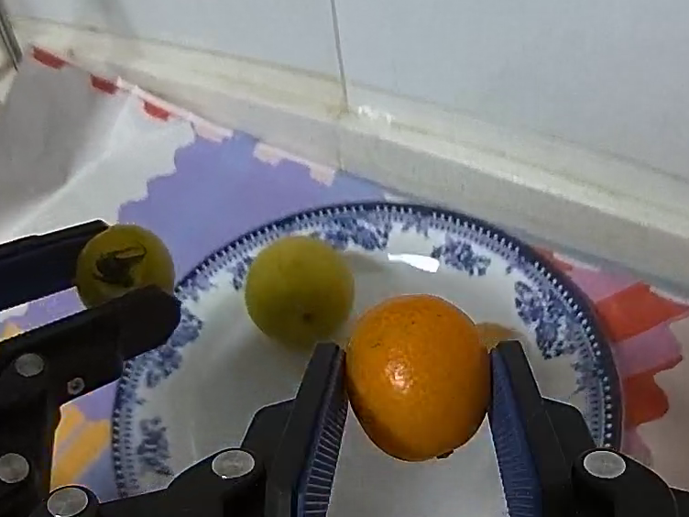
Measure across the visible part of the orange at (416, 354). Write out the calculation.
Physical span ≈ 3.4 cm
Endpoints: (415, 295), (420, 461)
Span in the image = √((420 − 415)² + (461 − 295)²) = 166 px
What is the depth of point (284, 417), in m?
0.088
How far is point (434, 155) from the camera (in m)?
0.288
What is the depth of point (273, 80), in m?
0.334
